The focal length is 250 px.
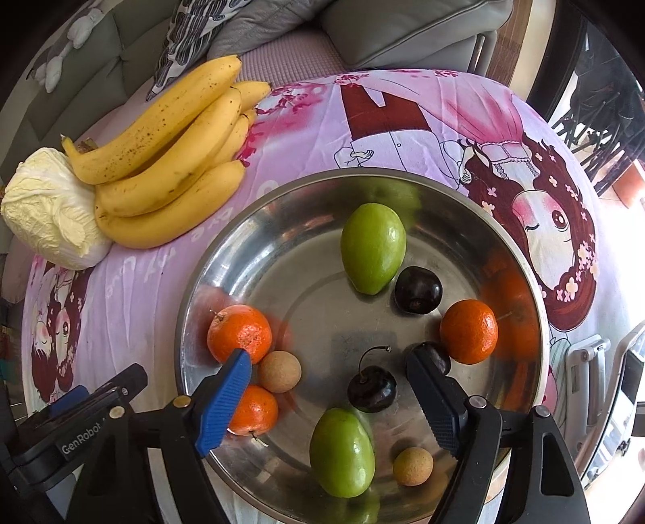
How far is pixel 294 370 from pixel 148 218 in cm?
18.5

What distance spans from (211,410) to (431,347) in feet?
0.369

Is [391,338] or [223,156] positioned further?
[223,156]

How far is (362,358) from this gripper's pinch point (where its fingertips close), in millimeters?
31

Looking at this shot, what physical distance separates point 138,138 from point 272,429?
0.240 metres

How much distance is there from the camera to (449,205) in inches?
5.47

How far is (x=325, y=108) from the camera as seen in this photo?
21.7 cm

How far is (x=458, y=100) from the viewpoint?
19.9 centimetres

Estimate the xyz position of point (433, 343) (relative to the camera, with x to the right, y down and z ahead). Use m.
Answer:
(0.061, 0.034, 0.129)

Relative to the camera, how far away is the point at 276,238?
16.6 centimetres

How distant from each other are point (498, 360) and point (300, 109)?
299 millimetres

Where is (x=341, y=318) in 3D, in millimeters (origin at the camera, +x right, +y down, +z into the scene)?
(9, 22, 159)

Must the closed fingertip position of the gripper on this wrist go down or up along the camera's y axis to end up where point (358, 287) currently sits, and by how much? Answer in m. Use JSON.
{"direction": "up", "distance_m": 0.034}

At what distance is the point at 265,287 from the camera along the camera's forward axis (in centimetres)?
16.8

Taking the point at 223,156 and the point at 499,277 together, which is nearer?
the point at 499,277

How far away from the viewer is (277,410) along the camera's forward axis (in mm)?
133

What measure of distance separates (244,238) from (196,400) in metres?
0.110

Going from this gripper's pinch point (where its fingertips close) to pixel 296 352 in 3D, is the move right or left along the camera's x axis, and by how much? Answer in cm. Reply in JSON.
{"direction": "left", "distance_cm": 2.1}

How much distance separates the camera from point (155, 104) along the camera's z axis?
4.65 inches

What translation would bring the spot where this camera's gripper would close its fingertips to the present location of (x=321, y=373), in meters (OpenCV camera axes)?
(-0.005, 0.021, 0.022)

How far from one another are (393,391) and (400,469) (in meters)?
0.052

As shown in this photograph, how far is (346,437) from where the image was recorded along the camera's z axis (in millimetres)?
114

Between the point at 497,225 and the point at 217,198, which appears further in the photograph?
the point at 217,198

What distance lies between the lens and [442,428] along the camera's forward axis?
6.9 cm

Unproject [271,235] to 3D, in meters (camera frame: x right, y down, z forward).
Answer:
(-0.038, -0.033, 0.163)
